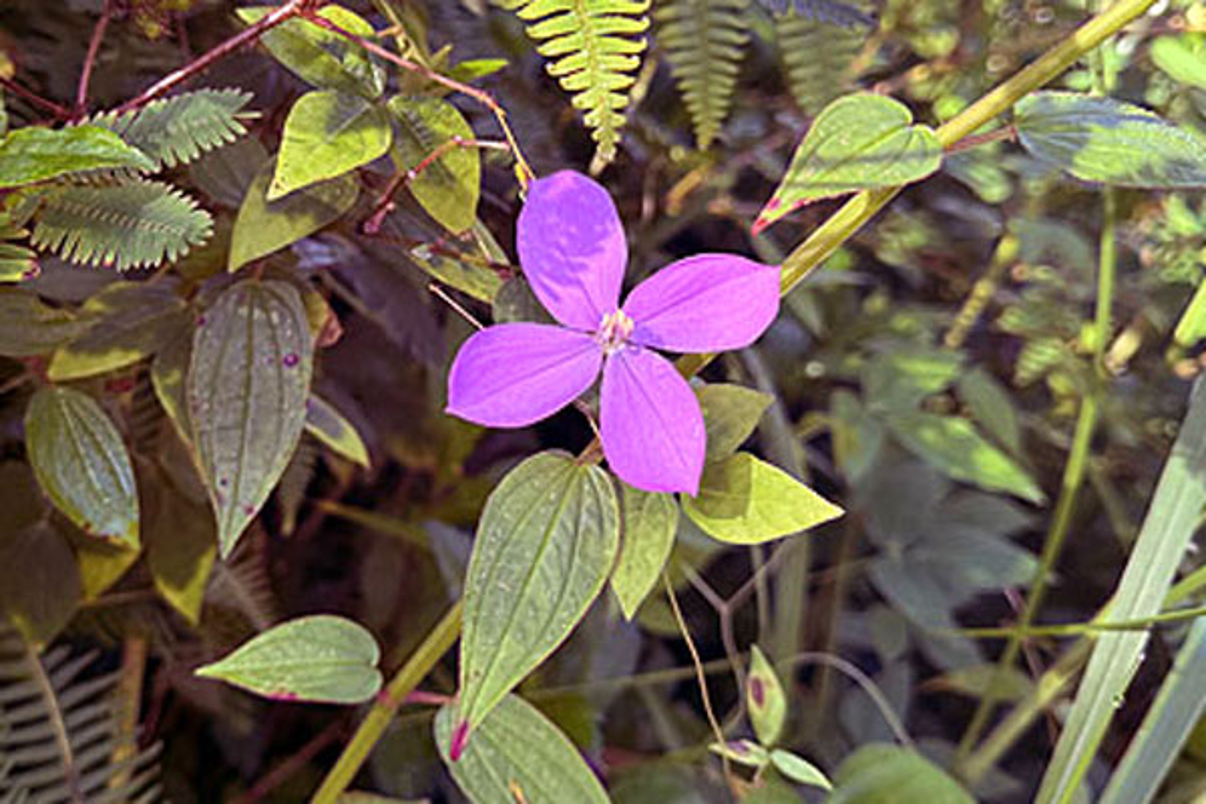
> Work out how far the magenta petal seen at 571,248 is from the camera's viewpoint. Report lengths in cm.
30.2
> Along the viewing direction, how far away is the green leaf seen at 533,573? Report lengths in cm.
29.8
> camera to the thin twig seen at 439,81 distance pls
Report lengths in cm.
31.7
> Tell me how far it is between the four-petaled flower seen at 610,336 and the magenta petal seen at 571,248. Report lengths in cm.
1.7
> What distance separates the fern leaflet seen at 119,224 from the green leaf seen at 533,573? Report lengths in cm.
9.7
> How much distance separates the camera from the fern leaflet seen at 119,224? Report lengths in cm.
30.6
